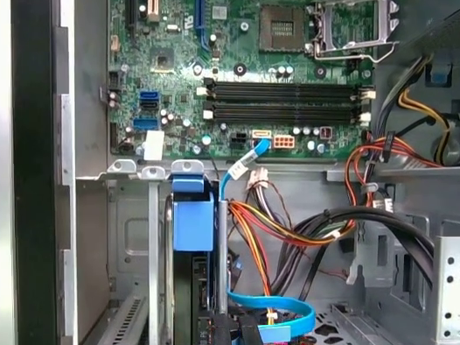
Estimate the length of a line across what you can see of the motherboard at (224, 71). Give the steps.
Actual span ≈ 24.4 cm
Opposite edges: (108, 71), (372, 71)
Span in pixels = 372 − 108 = 264 px
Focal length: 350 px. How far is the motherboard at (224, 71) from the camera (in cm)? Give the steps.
Distance = focal length × actual span ÷ span in pixels = 350 × 24.4 ÷ 264 = 32.3 cm
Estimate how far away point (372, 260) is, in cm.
29.0
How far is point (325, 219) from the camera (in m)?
0.288
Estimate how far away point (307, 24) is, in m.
0.320
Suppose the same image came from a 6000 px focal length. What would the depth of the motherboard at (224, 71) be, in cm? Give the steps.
Distance = focal length × actual span ÷ span in pixels = 6000 × 24.4 ÷ 264 = 554.5 cm
